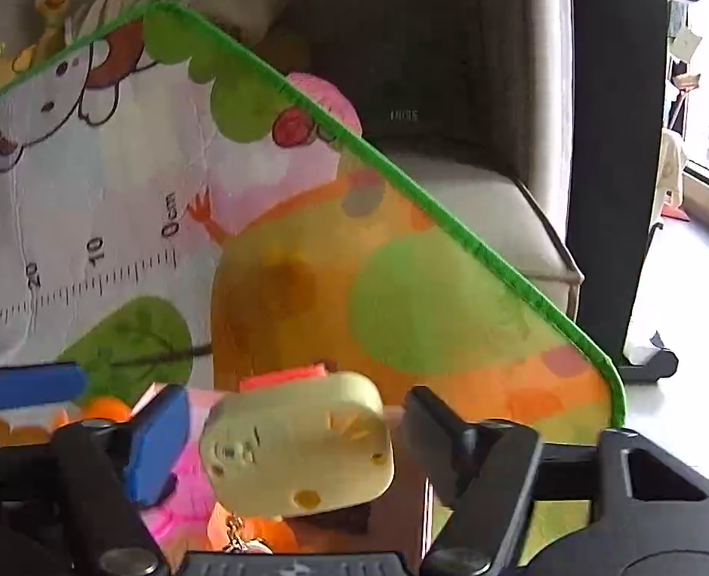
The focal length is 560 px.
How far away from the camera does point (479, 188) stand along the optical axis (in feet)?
2.014

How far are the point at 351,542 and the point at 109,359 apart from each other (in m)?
0.307

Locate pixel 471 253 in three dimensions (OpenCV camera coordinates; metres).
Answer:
(0.089, -0.026, 0.421)

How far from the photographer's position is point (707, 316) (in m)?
1.726

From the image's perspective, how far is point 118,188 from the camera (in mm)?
543

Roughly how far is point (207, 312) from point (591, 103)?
739 mm

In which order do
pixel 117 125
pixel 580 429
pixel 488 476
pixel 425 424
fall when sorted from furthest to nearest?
pixel 117 125
pixel 580 429
pixel 425 424
pixel 488 476

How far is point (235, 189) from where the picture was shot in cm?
49.4

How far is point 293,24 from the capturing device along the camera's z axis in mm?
1073

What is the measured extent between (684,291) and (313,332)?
6.450ft

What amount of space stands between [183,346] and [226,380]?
0.188 ft

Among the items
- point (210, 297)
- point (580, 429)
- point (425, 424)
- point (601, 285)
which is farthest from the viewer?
point (601, 285)

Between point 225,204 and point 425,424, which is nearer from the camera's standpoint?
point 425,424

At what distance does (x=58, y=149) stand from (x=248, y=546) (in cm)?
48.6

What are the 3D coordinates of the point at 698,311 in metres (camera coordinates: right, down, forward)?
(1.244, 0.098, 1.759)

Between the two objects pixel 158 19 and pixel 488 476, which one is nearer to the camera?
pixel 488 476

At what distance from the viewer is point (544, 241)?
1.573 feet

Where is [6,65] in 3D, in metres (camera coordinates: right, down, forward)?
(-0.792, -0.512, 1.042)

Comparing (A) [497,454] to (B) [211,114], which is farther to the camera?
(B) [211,114]

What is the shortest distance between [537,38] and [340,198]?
36.5 cm

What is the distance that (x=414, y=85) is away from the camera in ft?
3.449

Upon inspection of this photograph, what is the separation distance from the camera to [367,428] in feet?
0.414

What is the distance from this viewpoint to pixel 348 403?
0.411 feet
